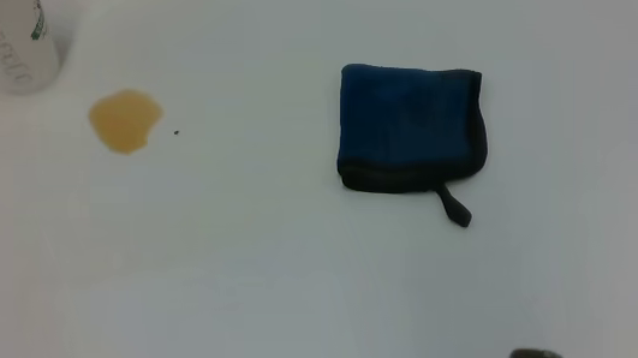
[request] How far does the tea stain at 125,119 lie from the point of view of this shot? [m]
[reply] 0.615
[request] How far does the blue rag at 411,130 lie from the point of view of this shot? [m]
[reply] 0.568
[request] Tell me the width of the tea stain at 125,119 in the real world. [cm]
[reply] 5.7
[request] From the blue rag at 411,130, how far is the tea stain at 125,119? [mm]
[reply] 239
